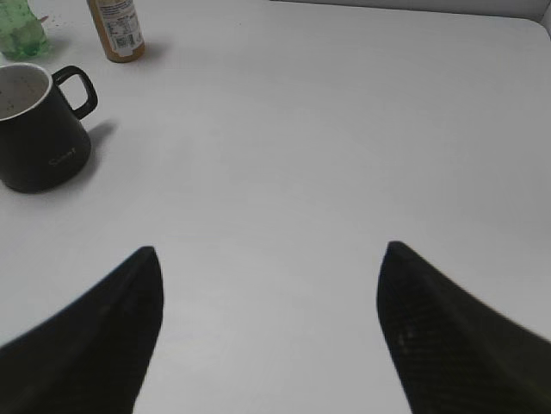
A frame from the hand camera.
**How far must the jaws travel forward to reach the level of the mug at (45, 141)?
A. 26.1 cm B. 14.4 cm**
A

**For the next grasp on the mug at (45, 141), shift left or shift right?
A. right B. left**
B

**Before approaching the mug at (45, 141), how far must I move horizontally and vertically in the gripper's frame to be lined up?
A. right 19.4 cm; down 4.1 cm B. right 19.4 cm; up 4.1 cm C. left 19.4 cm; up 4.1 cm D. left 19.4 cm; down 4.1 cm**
D

